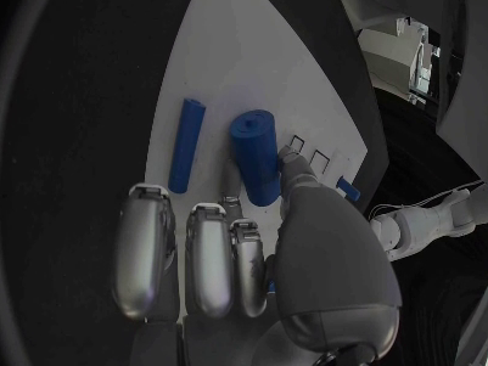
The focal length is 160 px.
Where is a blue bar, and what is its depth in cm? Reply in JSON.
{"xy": [188, 144], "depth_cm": 9.1}
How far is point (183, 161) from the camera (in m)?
0.09
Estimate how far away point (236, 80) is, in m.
0.10
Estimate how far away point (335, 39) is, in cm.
13.5
